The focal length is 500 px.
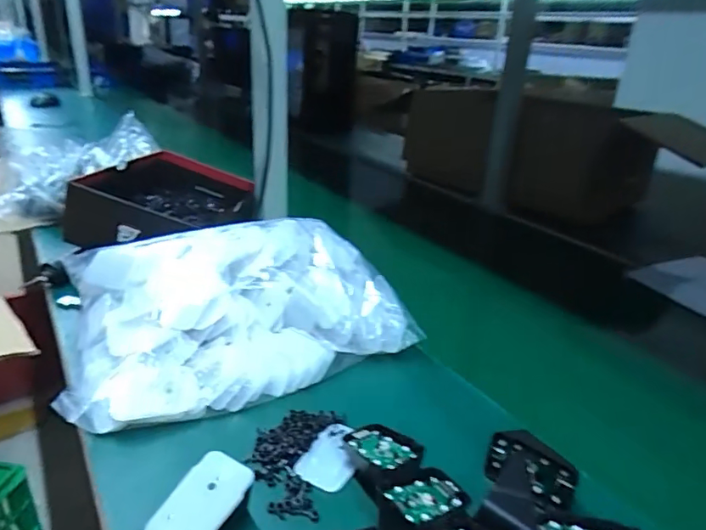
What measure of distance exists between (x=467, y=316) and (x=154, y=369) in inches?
29.21

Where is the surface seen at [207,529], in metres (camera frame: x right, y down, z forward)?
(-0.096, 0.174, 0.338)

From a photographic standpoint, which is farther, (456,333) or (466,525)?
(456,333)

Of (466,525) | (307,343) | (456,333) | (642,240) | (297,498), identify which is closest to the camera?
(466,525)

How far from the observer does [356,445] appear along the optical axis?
0.423 metres

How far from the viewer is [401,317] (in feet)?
1.877

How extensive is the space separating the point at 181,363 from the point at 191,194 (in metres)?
0.438

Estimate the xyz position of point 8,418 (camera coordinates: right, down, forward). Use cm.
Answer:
(-95.5, 42.4, 143.5)

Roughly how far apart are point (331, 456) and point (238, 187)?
21.48 inches

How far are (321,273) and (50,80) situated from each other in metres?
2.378

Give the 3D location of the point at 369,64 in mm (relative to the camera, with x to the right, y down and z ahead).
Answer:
(86, -1030, 2563)

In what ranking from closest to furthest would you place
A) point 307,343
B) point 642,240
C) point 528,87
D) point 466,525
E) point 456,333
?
point 466,525 → point 307,343 → point 456,333 → point 642,240 → point 528,87

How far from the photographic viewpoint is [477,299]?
1061 millimetres

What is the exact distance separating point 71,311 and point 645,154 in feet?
3.464

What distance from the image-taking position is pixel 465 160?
1.160 m

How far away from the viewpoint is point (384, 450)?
411 mm

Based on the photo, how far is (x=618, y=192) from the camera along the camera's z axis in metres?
1.085

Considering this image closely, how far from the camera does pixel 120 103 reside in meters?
2.488

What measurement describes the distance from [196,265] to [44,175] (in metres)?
0.507

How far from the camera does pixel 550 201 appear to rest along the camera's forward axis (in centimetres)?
113.4

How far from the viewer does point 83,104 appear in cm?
215.7

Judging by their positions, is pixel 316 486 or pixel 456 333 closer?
pixel 316 486

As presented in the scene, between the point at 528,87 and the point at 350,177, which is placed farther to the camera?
the point at 528,87
